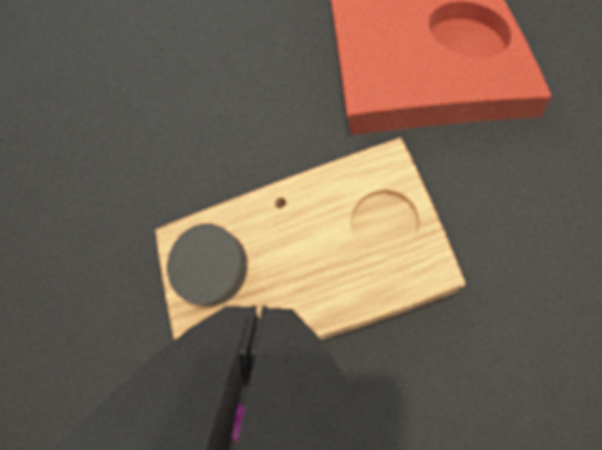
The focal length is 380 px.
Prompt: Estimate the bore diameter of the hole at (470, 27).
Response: 1.8 inches.

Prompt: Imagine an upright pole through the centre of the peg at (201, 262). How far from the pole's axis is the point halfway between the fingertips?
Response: 1.7 inches.

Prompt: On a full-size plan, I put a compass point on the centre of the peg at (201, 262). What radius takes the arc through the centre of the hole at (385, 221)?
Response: 2.8 inches.

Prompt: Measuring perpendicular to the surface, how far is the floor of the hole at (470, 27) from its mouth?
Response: 0.6 inches.

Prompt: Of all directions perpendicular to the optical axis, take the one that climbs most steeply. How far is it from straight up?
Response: 67 degrees.

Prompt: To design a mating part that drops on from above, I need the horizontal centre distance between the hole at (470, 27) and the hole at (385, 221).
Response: 4.6 inches.

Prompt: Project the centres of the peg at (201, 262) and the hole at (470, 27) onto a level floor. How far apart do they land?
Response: 6.8 inches.

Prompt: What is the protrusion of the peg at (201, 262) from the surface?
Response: 0.4 inches.

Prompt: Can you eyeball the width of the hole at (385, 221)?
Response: 1.1 inches.

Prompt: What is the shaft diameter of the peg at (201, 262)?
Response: 1.3 inches.

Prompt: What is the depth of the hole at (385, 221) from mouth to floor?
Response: 0.2 inches.

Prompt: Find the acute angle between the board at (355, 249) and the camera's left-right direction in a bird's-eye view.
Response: 16 degrees.

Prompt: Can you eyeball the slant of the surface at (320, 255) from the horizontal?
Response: 0 degrees.

